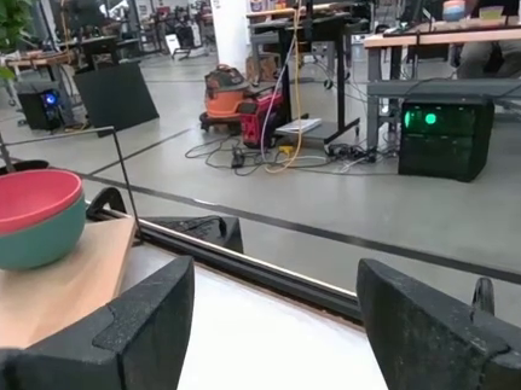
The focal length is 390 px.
Which direction and how far sideways to align the fingertips with the teal bowl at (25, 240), in m? Digits only. Count right as positive.
-0.256
Along the approach direction, how far must the gripper still advance to reach the teal bowl, in m? Digits only.
0.301
